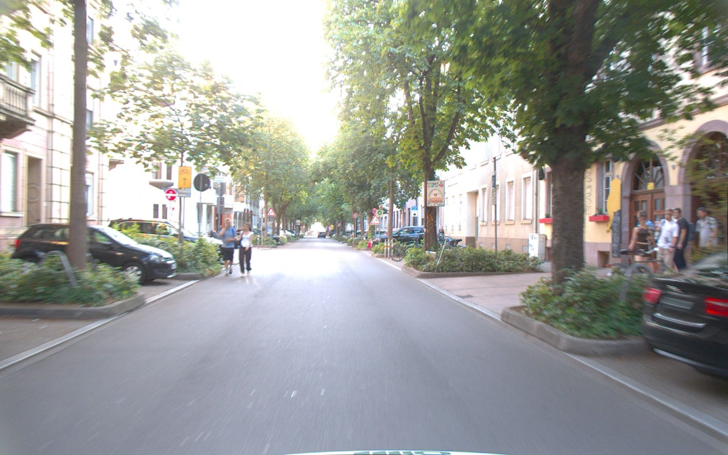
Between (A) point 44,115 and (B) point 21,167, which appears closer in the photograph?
(B) point 21,167

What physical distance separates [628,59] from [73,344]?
27.2 feet

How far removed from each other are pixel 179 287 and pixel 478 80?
981 centimetres

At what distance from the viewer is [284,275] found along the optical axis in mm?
20229

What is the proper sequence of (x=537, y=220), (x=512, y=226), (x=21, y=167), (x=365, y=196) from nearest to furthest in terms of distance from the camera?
(x=21, y=167), (x=537, y=220), (x=512, y=226), (x=365, y=196)

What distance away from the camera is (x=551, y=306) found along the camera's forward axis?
8975 mm

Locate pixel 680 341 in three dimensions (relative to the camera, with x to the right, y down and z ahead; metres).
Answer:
(2.96, 1.07, 5.85)

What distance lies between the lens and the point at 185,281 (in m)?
17.5

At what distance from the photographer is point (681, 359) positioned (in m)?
5.76

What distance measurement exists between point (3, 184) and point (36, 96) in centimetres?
295

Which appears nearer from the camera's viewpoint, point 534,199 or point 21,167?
point 21,167

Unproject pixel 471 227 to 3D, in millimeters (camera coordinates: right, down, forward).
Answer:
(6774, 255, 40791)

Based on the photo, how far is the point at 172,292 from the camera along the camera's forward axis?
14.6m

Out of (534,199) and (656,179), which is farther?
(534,199)

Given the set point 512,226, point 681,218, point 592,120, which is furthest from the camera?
point 512,226

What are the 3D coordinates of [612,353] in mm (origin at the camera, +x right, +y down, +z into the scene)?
(2950, 1505, 7459)

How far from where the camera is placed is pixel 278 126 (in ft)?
159

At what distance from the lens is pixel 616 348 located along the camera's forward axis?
7.46 m

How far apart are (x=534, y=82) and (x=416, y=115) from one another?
11.8 m

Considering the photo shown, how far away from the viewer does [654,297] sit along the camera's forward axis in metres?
6.42

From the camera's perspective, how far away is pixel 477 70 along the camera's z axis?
31.7ft

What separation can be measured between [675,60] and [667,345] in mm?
4205

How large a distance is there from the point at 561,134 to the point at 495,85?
1475 millimetres
